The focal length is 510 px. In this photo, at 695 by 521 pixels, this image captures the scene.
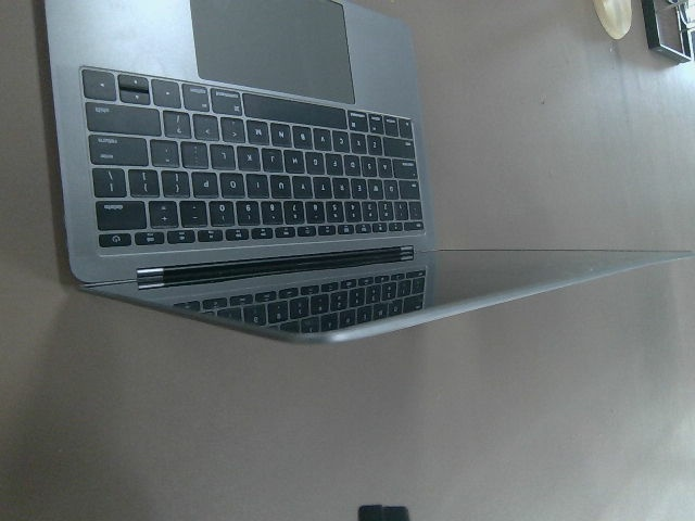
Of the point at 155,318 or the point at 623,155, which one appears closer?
the point at 155,318

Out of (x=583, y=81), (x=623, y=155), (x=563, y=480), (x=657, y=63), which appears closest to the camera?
(x=563, y=480)

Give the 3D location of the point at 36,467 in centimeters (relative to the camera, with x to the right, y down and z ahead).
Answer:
(-15.9, 10.4, 25.6)

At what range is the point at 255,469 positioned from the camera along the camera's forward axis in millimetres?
336

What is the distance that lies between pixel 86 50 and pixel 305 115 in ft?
0.49

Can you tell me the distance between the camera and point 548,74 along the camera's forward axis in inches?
26.38

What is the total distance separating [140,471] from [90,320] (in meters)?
0.09

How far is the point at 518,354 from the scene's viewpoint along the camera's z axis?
1.835 ft

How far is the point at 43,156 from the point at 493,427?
1.498ft

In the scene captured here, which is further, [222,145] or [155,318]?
[222,145]

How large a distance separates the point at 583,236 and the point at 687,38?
28.41 inches

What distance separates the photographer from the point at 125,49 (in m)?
0.29

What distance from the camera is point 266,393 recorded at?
347 mm

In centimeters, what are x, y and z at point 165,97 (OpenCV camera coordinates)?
(-11.1, -10.2, 30.8)

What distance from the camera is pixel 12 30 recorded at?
0.27 meters

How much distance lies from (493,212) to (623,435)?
421 millimetres

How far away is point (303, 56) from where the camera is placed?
1.257ft

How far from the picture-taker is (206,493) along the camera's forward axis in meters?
0.31

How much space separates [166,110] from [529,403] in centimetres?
47.7

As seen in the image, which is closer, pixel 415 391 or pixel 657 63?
pixel 415 391

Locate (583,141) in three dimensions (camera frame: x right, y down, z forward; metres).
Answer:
(0.337, -0.175, 0.723)

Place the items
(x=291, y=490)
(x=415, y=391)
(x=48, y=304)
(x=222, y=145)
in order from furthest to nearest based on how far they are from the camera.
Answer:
(x=415, y=391) > (x=291, y=490) > (x=222, y=145) > (x=48, y=304)

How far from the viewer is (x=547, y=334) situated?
60.7cm
